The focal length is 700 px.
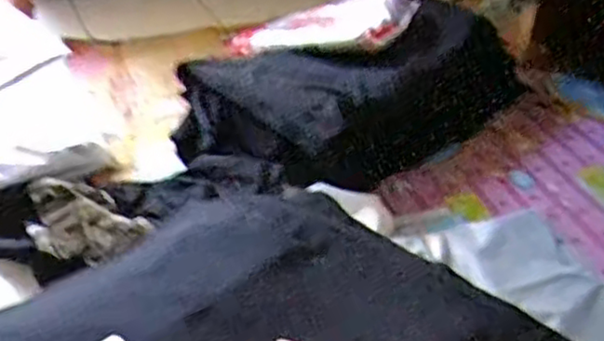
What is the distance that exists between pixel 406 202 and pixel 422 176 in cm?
7.1

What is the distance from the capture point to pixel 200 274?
1.806 ft

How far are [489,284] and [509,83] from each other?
523 millimetres

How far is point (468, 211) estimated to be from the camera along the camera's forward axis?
3.714 feet

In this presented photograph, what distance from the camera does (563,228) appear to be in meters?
1.114

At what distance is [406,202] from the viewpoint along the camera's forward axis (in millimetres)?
1129

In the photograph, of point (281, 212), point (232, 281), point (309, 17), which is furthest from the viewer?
point (309, 17)

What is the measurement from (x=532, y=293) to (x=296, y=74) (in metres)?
0.526

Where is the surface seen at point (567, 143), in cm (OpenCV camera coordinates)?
(49.5, -5.1, 129.7)

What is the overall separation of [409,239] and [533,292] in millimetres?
178

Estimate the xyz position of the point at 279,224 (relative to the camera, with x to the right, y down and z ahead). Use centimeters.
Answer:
(-1.9, 4.5, 58.3)

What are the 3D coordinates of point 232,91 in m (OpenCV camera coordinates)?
(-0.120, -0.135, 1.202)

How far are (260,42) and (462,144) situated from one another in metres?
0.465

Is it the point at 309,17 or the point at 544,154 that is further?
the point at 309,17

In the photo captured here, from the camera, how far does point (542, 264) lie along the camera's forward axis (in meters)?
1.029

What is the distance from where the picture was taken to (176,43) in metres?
1.607

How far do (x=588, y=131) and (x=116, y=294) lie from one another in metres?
1.063

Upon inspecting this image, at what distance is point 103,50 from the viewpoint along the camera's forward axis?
156.1cm

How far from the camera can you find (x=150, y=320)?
52.5 cm

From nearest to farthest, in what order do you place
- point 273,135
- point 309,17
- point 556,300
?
point 556,300
point 273,135
point 309,17

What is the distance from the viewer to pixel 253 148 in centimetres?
117.5

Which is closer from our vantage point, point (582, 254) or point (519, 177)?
point (582, 254)

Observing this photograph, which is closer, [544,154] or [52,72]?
[544,154]
